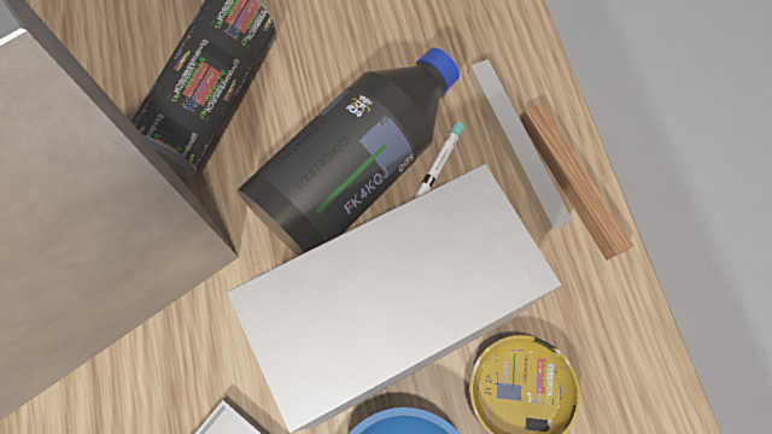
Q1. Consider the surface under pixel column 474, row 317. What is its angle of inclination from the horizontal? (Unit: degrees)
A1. 0°.

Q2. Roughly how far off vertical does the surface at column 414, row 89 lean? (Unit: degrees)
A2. 54°.

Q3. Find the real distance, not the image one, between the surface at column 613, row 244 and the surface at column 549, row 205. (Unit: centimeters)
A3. 5 centimetres.

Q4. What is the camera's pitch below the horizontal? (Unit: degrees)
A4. 72°.

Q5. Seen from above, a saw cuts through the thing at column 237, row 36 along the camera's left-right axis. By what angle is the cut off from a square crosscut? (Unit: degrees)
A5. 21°.

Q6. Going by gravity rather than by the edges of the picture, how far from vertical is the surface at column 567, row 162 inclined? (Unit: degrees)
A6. 89°.

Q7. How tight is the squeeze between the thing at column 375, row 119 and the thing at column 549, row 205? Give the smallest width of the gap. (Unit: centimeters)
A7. 2 centimetres.

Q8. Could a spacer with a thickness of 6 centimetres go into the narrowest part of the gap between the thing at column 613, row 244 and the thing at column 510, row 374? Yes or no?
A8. Yes.

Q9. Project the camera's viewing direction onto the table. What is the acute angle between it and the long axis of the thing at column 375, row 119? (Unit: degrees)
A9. 42°.

